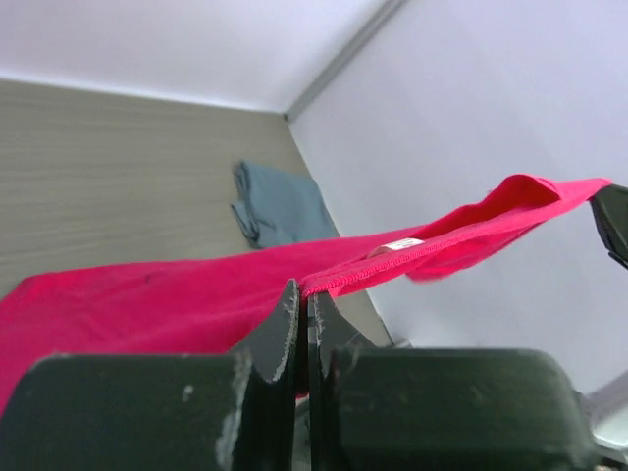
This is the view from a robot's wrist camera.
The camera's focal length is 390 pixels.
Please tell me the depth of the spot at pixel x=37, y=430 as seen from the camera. 2.9 cm
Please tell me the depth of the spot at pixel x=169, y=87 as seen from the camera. 84.5 cm
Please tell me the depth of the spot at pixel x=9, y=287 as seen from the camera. 51.4 cm
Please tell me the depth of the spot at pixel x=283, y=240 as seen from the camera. 83.4 cm
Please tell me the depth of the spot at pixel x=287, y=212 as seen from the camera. 87.7 cm
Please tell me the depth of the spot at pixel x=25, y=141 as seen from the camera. 60.9 cm
